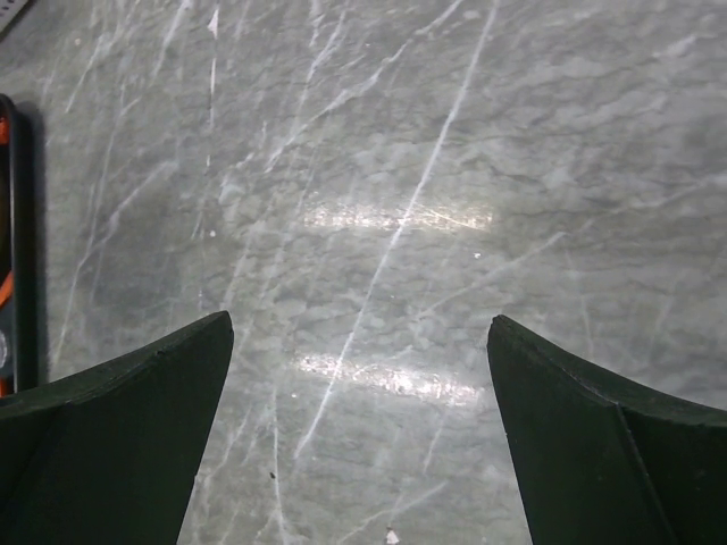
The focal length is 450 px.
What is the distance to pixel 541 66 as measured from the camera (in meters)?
0.235

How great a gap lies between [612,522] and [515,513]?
0.195m

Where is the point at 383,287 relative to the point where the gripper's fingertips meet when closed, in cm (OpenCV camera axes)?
(1.2, -0.8, 12.7)

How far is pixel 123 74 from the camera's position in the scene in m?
0.389

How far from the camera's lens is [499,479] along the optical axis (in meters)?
0.245

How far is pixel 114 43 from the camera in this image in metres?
0.394

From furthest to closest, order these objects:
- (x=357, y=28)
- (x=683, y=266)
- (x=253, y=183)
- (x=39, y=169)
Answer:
(x=39, y=169) > (x=253, y=183) > (x=357, y=28) > (x=683, y=266)

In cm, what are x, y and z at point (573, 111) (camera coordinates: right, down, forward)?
(10.3, -8.1, 22.8)

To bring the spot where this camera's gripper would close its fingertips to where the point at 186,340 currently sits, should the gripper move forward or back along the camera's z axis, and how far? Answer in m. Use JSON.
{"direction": "back", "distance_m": 0.033}

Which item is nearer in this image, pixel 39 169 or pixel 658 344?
pixel 658 344

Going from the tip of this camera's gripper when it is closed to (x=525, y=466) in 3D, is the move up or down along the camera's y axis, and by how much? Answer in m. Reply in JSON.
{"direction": "down", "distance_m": 0.031}

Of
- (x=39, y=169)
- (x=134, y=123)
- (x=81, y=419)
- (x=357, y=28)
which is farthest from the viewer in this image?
(x=39, y=169)

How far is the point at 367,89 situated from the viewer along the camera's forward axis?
28.1cm

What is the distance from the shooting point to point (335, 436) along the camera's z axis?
292 millimetres

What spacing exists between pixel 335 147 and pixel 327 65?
2.18 inches

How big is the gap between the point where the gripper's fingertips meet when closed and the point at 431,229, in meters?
0.127

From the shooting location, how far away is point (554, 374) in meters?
0.094

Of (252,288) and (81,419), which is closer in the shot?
(81,419)

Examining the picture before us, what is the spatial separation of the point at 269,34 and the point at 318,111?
7.5cm

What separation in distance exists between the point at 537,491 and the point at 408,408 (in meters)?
0.170

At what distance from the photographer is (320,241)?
0.974 feet

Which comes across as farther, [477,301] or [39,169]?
[39,169]

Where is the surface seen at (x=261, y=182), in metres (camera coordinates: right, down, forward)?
(-0.079, -0.063, 0.319)

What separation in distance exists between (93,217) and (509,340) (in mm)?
414

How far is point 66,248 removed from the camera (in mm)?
427

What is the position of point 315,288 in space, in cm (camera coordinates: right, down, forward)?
(-3.8, 1.3, 29.9)

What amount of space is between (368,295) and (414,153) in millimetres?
91
